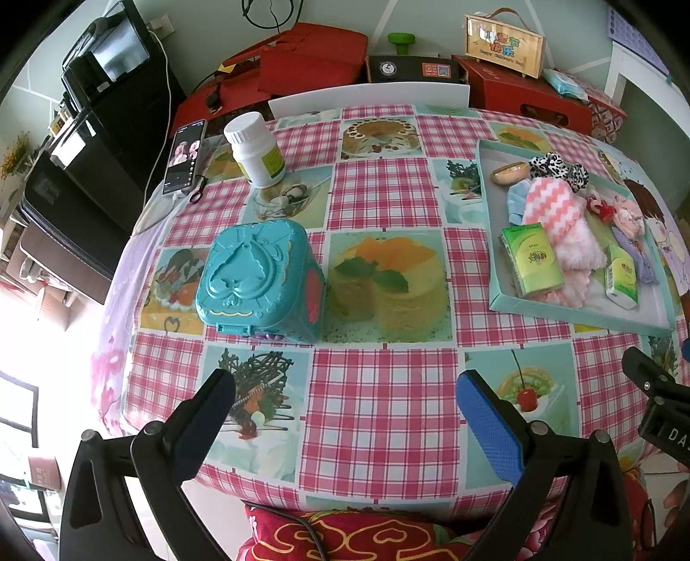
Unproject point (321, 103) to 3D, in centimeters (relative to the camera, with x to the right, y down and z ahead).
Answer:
(-4.3, -38.1, 42.1)

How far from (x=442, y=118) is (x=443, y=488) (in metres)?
0.478

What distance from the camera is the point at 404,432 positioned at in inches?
7.01

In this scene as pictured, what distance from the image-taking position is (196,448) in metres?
0.067

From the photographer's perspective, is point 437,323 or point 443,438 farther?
point 437,323

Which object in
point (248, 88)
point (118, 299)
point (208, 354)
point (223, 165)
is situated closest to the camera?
point (208, 354)

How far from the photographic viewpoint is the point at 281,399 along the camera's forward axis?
208 millimetres

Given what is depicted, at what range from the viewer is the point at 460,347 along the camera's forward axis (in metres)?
0.202

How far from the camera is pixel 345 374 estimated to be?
21.0 cm

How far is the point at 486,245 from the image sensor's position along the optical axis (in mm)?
234

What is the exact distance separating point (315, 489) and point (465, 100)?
624 millimetres

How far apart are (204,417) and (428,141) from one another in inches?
15.59

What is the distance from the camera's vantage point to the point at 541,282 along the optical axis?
0.177 metres

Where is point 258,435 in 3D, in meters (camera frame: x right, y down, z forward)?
(-0.072, 0.118, 0.195)

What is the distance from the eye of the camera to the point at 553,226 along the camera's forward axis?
19.5 centimetres

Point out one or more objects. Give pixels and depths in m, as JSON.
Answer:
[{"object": "teal box", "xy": [259, 281], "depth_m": 0.156}, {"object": "white bottle", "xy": [257, 149], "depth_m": 0.271}]

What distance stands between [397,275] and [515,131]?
0.354 m

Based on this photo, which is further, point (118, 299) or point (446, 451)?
point (118, 299)
